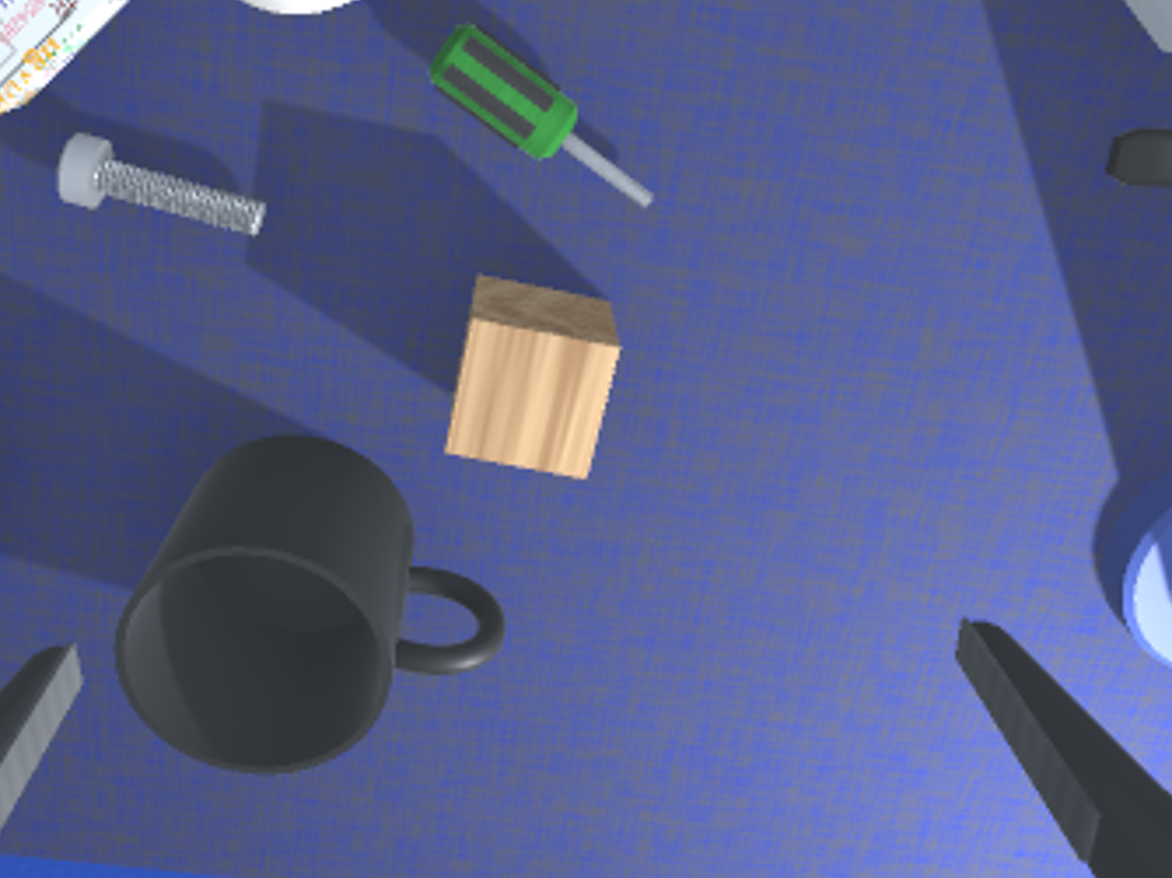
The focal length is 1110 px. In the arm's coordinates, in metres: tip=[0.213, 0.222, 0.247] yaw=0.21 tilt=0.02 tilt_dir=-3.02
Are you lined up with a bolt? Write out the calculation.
Bolt: at (152, 187)
Spot straight below the gripper: (523, 157)
Offset right in the image ≈ -0.121 m
Offset up in the image ≈ -0.005 m
Image right, in the arm's axes = (cos(yaw), sin(yaw)) = (cos(0.21), sin(0.21)) = (0.978, 0.208)
Image up, in the arm's axes = (-sin(yaw), cos(yaw)) = (-0.208, 0.978)
Move = offset right * image right + offset up * image up = -0.121 * (0.978, 0.208) + (-0.005) * (-0.208, 0.978) = (-0.117, -0.030) m
New position = tip + move = (0.213, 0.222) + (-0.117, -0.030) = (0.096, 0.192) m
Distance to move = sqrt((-0.117)^2 + (-0.030)^2) = 0.121 m
Lined up (within 0.02 m)? 0.121 >= 0.02, so no
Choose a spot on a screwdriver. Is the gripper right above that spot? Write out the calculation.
Screwdriver: at (516, 103)
Spot straight below the gripper: (523, 157)
Offset right in the image ≈ -0.002 m
Offset up in the image ≈ 0.022 m
Image right, in the arm's axes = (cos(yaw), sin(yaw)) = (cos(0.21), sin(0.21)) = (0.978, 0.208)
Image up, in the arm's axes = (-sin(yaw), cos(yaw)) = (-0.208, 0.978)
Move = offset right * image right + offset up * image up = -0.002 * (0.978, 0.208) + 0.022 * (-0.208, 0.978) = (-0.007, 0.021) m
New position = tip + move = (0.213, 0.222) + (-0.007, 0.021) = (0.206, 0.243) m
Distance to move = sqrt((-0.007)^2 + 0.021^2) = 0.022 m
Lined up (within 0.02 m)? 0.022 >= 0.02, so no
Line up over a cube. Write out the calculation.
Cube: at (533, 376)
Spot straight below the gripper: (523, 157)
Offset right in the image ≈ 0.003 m
Offset up in the image ≈ -0.060 m
Image right, in the arm's axes = (cos(yaw), sin(yaw)) = (cos(0.21), sin(0.21)) = (0.978, 0.208)
Image up, in the arm's axes = (-sin(yaw), cos(yaw)) = (-0.208, 0.978)
Move = offset right * image right + offset up * image up = 0.003 * (0.978, 0.208) + (-0.060) * (-0.208, 0.978) = (0.015, -0.058) m
New position = tip + move = (0.213, 0.222) + (0.015, -0.058) = (0.228, 0.164) m
Distance to move = sqrt(0.015^2 + (-0.058)^2) = 0.060 m
Lined up before the move (within 0.02 m)? 0.060 >= 0.02, so no
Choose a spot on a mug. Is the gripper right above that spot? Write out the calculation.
Mug: at (281, 627)
Spot straight below the gripper: (523, 157)
Offset right in the image ≈ -0.098 m
Offset up in the image ≈ -0.184 m
Image right, in the arm's axes = (cos(yaw), sin(yaw)) = (cos(0.21), sin(0.21)) = (0.978, 0.208)
Image up, in the arm's axes = (-sin(yaw), cos(yaw)) = (-0.208, 0.978)
Move = offset right * image right + offset up * image up = -0.098 * (0.978, 0.208) + (-0.184) * (-0.208, 0.978) = (-0.058, -0.200) m
New position = tip + move = (0.213, 0.222) + (-0.058, -0.200) = (0.155, 0.022) m
Distance to move = sqrt((-0.058)^2 + (-0.200)^2) = 0.208 m
Lined up (within 0.02 m)? 0.208 >= 0.02, so no
